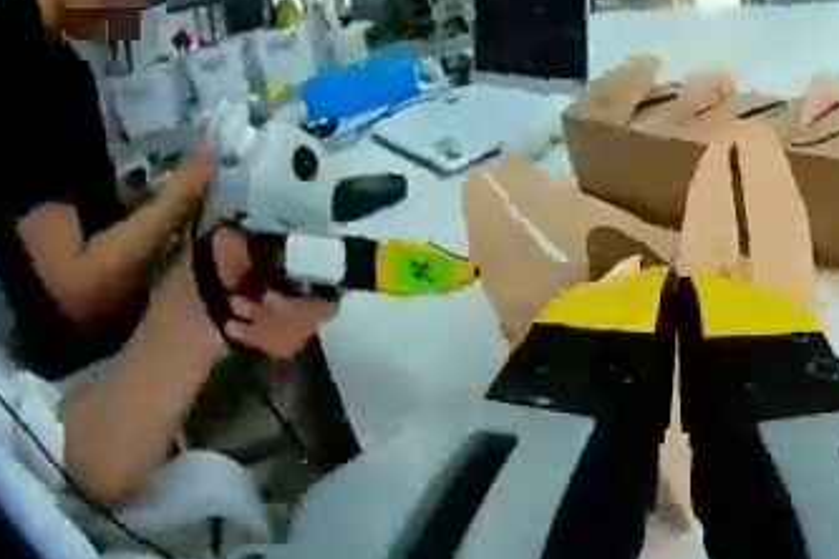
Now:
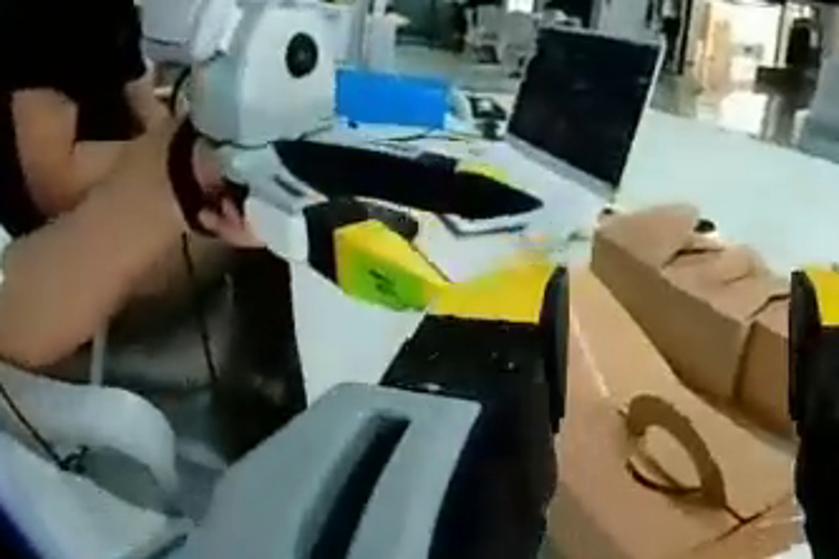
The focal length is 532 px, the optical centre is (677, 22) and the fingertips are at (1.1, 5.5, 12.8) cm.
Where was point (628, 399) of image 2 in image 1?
[583, 243]
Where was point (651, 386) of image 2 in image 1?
[602, 220]
